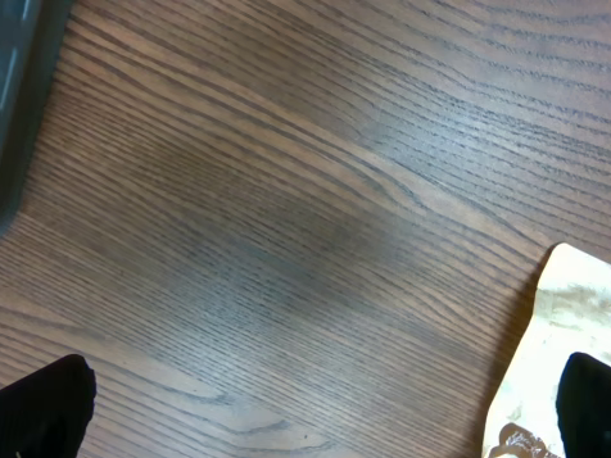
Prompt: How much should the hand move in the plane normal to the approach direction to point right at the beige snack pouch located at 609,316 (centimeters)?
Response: 16.1 cm right, 6.7 cm down

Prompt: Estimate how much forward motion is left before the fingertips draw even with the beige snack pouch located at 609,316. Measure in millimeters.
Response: approximately 110 mm

